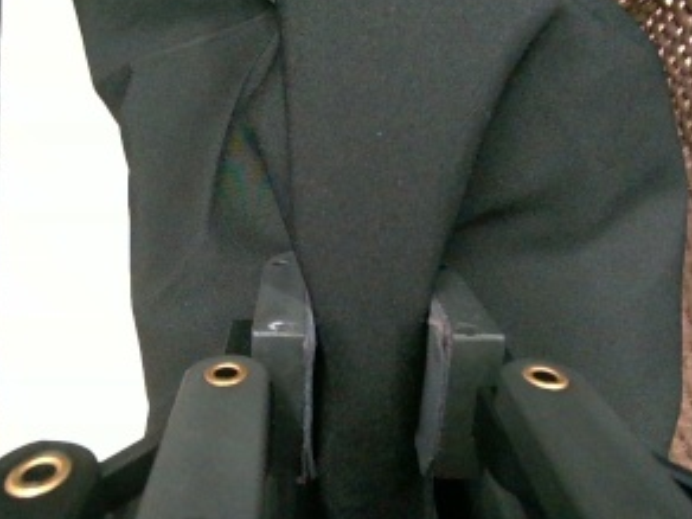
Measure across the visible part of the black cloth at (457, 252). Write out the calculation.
Real span ~ 13.1 cm
Edge pixels: (133, 252), (681, 252)
Span in the image = 681 - 133 = 548 px
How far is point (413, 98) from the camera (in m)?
0.076
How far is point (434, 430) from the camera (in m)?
0.073
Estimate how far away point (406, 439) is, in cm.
8.1
